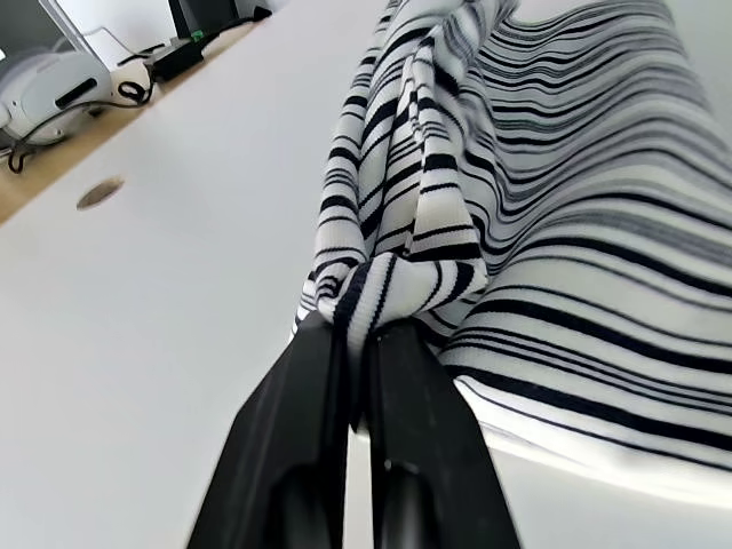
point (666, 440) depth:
88 millimetres
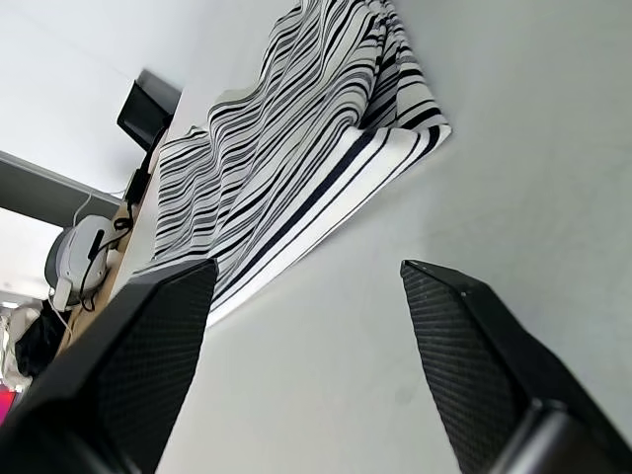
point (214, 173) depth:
298 millimetres
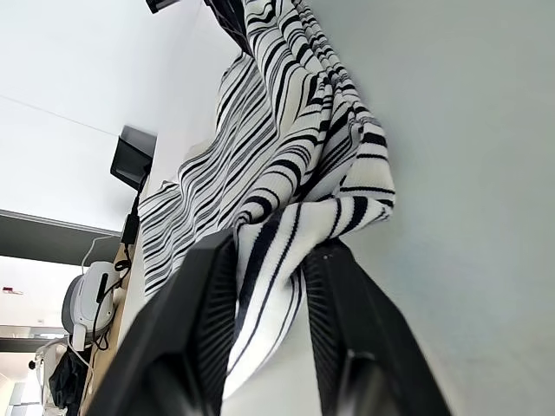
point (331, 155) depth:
129 millimetres
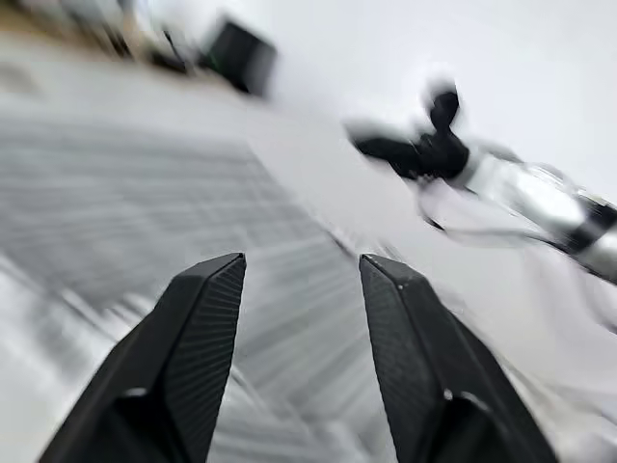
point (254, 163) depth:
489 millimetres
